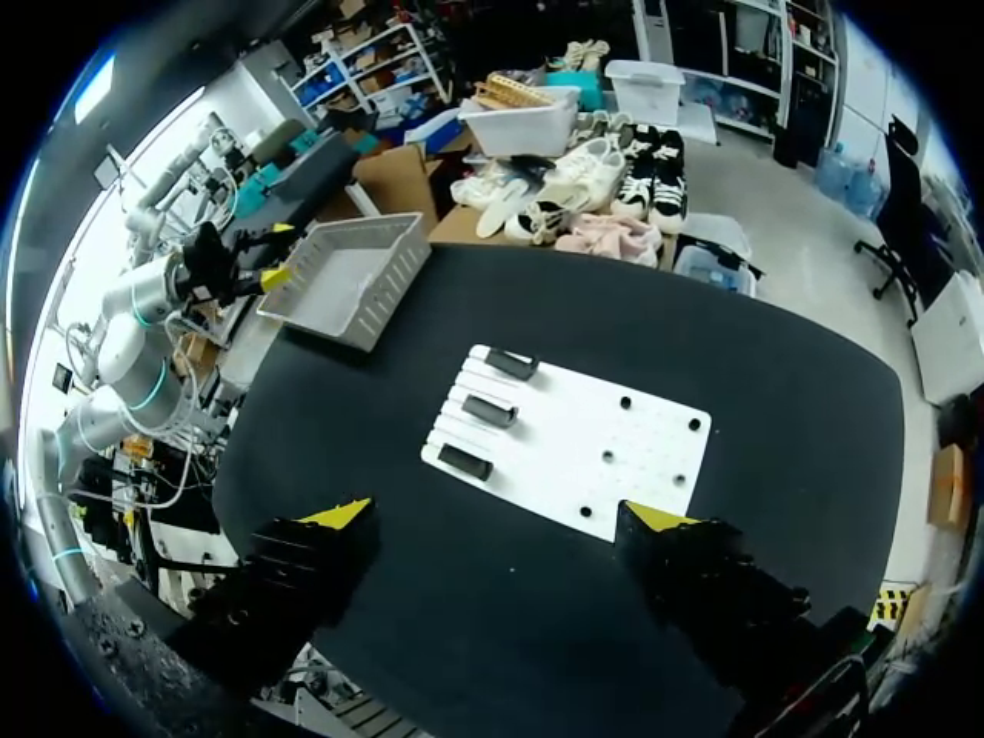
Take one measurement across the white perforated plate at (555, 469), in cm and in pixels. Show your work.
Real span ≈ 15.7 cm
Opposite edges: (543, 515), (587, 377)
Span in pixels = √((587 − 543)² + (515 − 377)²) = 145 px
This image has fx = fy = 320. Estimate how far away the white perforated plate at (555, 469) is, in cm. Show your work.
Depth = focal length × real span ÷ span in pixels = 320 × 15.7 ÷ 145 = 34.6 cm
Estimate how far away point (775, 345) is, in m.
0.30
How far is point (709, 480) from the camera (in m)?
0.28
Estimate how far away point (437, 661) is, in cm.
27.5
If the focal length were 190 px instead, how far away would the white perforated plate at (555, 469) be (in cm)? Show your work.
Depth = focal length × real span ÷ span in pixels = 190 × 15.7 ÷ 145 = 20.6 cm
